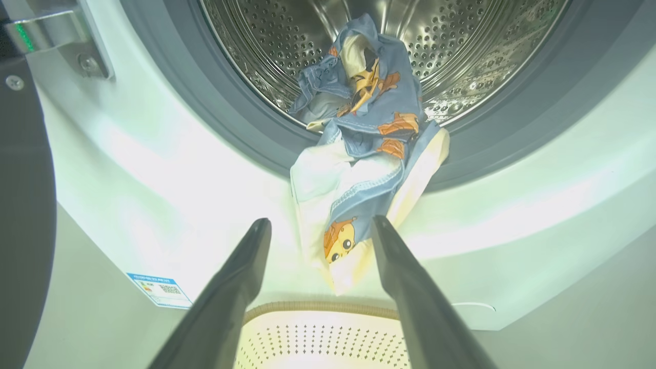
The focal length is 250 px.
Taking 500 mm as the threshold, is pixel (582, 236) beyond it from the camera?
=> no
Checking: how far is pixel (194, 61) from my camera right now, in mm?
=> 179 mm
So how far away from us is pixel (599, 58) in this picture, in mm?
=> 152 mm
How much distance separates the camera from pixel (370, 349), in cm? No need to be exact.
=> 37 cm
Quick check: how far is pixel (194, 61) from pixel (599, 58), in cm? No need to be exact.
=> 27 cm
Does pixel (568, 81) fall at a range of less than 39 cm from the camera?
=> yes
